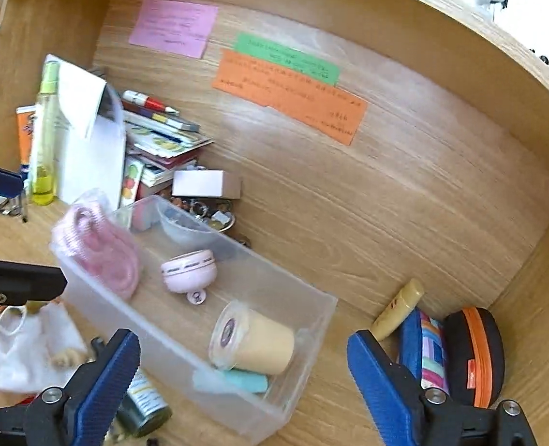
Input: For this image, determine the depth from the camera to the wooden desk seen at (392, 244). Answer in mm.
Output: about 398 mm
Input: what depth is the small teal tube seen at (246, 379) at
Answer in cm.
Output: about 25.2 cm
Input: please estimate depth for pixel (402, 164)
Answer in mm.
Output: about 358 mm
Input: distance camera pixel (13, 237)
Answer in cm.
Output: about 28.1 cm
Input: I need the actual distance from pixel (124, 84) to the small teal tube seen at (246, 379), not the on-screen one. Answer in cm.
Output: about 48.3 cm
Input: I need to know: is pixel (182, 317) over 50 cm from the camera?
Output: no
